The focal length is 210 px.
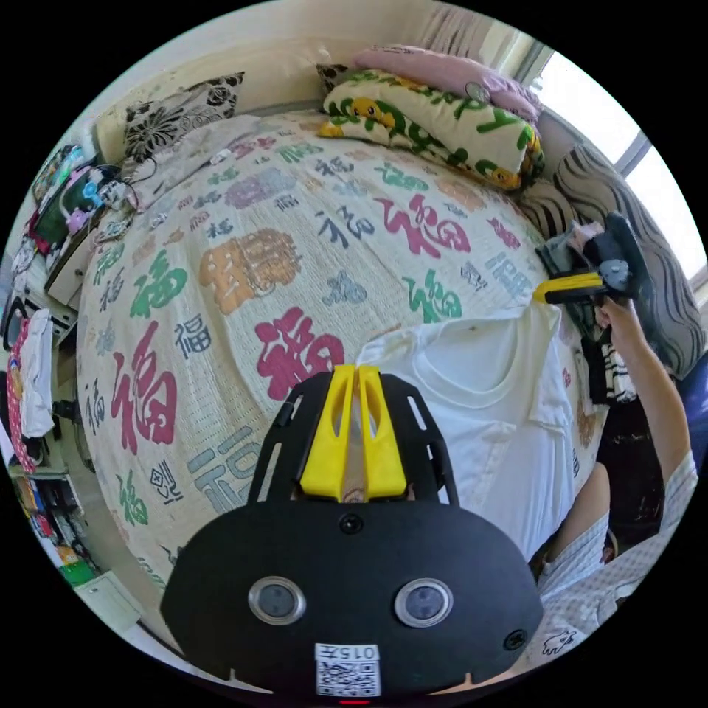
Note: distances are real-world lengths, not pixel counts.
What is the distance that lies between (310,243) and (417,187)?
0.429 metres

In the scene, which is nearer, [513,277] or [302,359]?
[302,359]

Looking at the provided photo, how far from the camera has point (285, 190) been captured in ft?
1.365

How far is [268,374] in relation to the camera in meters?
0.299

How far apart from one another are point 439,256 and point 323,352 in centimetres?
34.2

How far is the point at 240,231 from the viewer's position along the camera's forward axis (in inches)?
14.34

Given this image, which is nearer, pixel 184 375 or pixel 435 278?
pixel 184 375

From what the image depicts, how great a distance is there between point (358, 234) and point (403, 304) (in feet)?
0.623

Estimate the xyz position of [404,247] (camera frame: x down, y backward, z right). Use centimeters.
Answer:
(-24.7, -40.8, 9.8)

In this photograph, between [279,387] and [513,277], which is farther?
[513,277]

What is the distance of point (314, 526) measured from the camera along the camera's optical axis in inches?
1.76

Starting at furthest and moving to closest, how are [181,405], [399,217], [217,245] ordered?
[399,217] > [217,245] > [181,405]

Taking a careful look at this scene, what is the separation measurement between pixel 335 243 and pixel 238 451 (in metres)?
0.419

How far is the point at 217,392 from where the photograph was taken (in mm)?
281

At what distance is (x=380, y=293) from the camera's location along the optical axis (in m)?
0.367

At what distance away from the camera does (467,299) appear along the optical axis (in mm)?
400

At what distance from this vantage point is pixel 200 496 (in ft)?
0.757

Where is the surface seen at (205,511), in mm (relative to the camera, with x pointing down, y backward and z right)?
(245, -225, -251)

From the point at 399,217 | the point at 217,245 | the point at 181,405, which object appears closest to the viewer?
the point at 181,405

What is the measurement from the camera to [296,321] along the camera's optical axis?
32.9 cm

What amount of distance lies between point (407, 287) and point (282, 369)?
10.67 inches

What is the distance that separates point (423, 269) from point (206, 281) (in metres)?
0.444

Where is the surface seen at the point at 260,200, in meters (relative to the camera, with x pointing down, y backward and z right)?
(-0.407, -0.398, -0.252)
